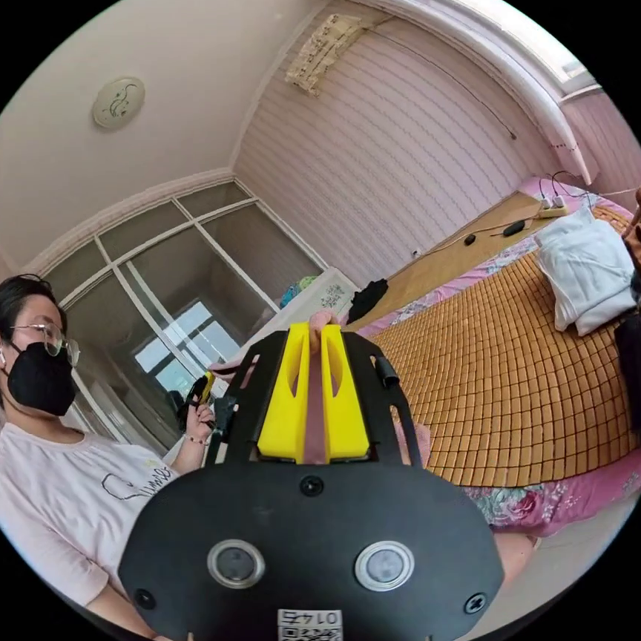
How far does the camera sit from point x=280, y=168 (feet)? Format: JSON
Answer: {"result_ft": 5.7}
How far does the camera sit from point x=347, y=223 (feet)? Format: JSON
Answer: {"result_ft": 6.0}
How far does the camera sit from point x=295, y=161 (feet)? Format: JSON
Answer: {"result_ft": 5.3}
How far does the camera sit from point x=428, y=171 (feet)? Format: JSON
Answer: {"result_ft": 3.9}
How far does the camera sit from point x=231, y=286 (feet)? Format: JSON
Answer: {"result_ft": 5.7}
How far does the camera sit from point x=183, y=365 (feet)? Format: JSON
Answer: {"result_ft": 4.2}
